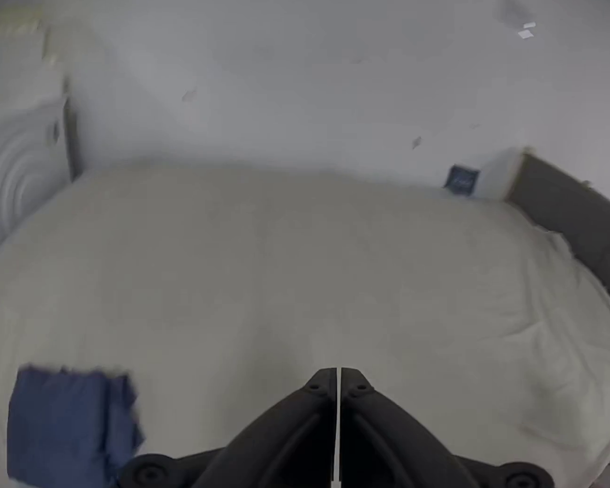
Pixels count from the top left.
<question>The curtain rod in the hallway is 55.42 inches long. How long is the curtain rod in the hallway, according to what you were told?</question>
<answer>The curtain rod in the hallway is 55.42 inches long.</answer>
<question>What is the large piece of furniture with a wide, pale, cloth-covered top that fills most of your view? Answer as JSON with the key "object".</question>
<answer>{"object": "bed"}</answer>
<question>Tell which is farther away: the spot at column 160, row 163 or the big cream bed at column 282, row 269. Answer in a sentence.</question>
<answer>My answer is the spot at column 160, row 163.</answer>
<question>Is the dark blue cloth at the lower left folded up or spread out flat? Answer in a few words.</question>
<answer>Folded up</answer>
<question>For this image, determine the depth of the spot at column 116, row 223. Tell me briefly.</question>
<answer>56.3 cm.</answer>
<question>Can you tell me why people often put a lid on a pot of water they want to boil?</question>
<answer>A lid traps heat and steam, so the water boils faster.</answer>
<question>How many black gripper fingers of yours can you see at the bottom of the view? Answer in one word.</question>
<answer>Two</answer>
